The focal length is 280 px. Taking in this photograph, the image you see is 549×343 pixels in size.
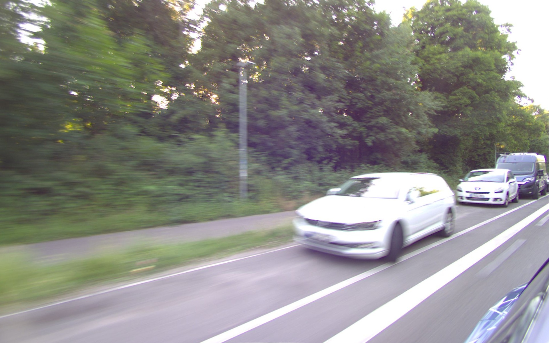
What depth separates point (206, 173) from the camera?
1036 cm

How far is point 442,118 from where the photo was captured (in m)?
26.9

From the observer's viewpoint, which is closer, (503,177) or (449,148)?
(503,177)

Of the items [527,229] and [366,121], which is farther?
[366,121]

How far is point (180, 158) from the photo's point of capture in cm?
953

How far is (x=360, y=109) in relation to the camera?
20.3m

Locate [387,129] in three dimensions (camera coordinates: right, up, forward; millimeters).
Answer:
(7985, 2528, 19482)

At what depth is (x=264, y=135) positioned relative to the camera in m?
12.5

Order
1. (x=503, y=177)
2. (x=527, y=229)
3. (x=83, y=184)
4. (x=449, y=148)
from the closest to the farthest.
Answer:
(x=527, y=229) < (x=83, y=184) < (x=503, y=177) < (x=449, y=148)

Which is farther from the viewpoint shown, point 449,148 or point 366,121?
point 449,148

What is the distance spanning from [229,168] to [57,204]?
17.6 feet

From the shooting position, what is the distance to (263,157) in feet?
40.4

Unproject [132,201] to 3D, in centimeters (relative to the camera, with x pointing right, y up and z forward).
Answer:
(-422, -98, 867)

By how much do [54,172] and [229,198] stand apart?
16.7 feet

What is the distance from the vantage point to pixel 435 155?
3019 cm

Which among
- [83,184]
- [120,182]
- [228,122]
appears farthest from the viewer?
[228,122]

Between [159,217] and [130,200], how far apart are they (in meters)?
1.21

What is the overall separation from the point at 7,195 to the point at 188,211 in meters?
4.32

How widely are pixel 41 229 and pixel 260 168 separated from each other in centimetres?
761

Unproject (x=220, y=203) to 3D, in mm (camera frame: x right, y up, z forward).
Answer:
(-1736, -1159, 9818)

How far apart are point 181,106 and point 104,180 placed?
8900 mm

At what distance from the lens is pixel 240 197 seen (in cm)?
1055

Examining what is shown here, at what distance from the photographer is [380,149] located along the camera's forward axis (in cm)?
2135
